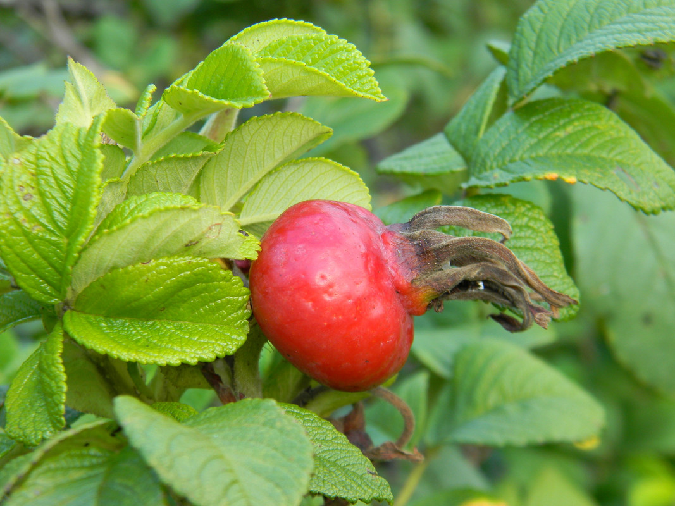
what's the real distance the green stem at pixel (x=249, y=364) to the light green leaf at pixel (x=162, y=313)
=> Roughly 1.9 centimetres.
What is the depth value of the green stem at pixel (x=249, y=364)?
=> About 13.3 centimetres.
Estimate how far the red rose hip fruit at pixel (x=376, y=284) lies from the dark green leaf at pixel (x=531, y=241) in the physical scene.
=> roughly 3.1 centimetres
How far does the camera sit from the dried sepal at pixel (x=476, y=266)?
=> Maybe 13.0 centimetres.
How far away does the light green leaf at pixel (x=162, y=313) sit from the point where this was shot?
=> Depth: 12.0 centimetres.
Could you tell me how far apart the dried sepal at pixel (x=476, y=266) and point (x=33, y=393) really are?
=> About 6.4 centimetres apart.
